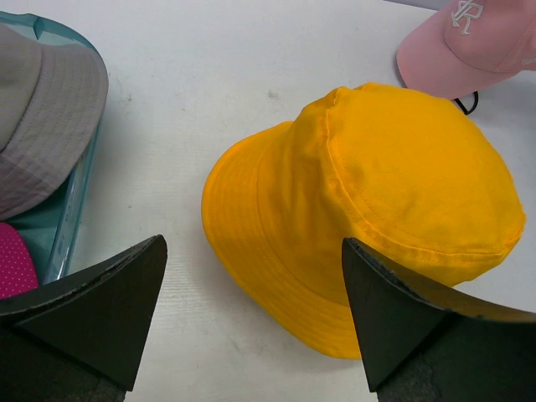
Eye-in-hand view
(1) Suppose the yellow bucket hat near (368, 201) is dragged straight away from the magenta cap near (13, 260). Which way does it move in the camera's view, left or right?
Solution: right
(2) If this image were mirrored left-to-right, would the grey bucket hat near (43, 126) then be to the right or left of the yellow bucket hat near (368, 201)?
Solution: right
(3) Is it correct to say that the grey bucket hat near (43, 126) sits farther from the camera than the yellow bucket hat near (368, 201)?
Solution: yes
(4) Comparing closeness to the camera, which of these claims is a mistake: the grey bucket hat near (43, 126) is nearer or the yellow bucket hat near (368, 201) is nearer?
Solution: the grey bucket hat is nearer
